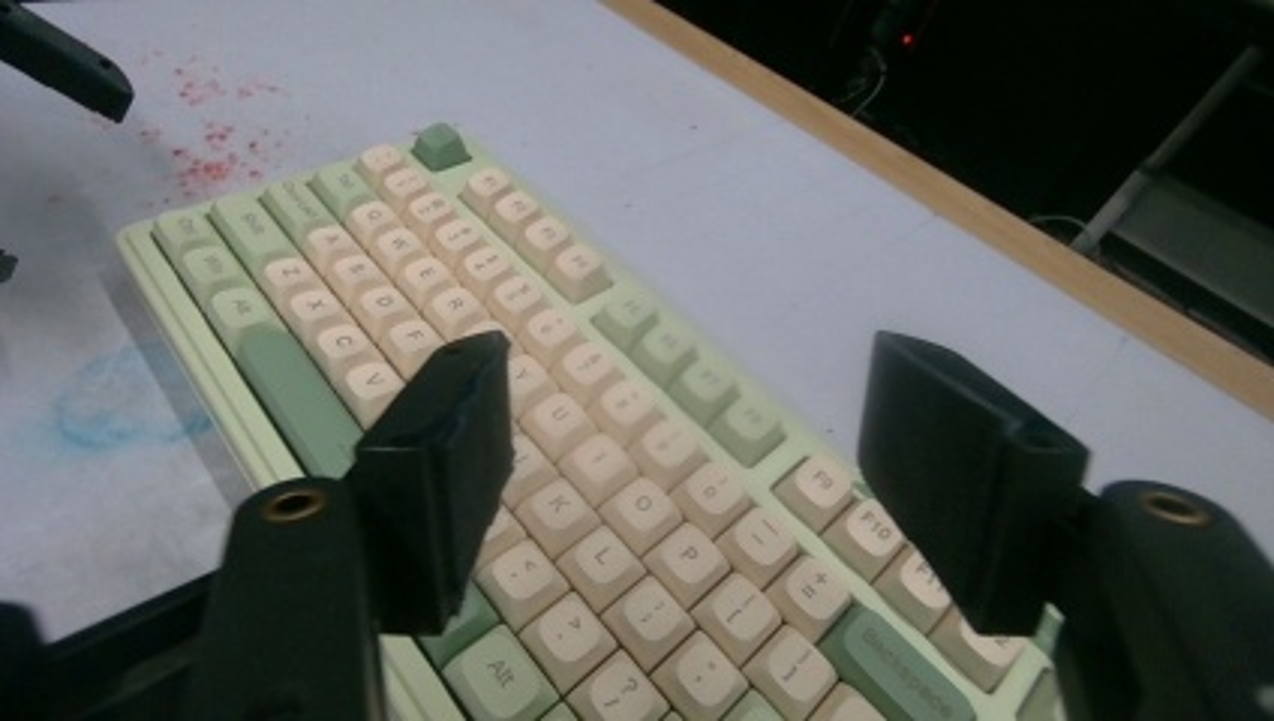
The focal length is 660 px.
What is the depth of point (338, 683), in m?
0.047
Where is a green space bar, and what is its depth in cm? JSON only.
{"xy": [301, 404], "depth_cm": 18.8}
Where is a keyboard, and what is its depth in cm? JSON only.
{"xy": [704, 584], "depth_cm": 17.2}
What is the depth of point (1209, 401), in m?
0.319
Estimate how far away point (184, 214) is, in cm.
23.0
